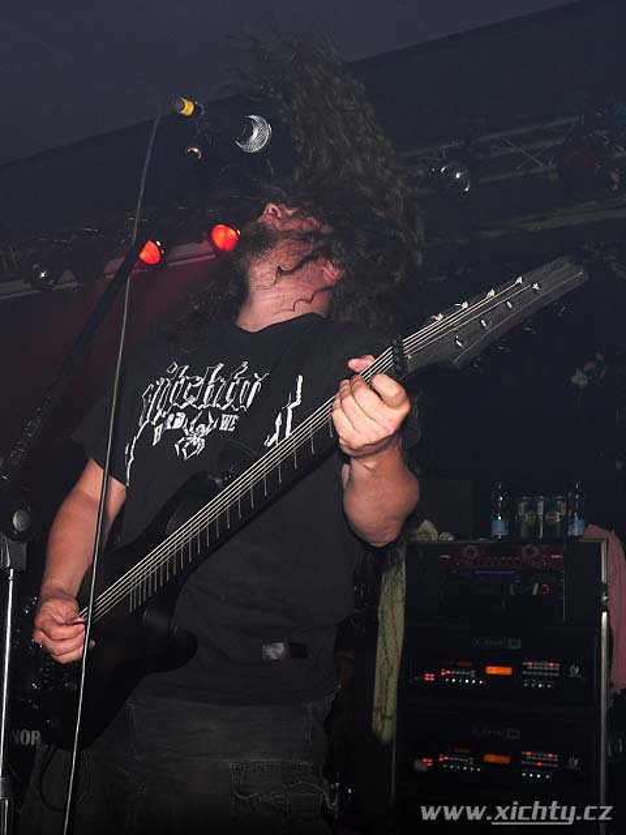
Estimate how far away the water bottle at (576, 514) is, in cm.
328.0
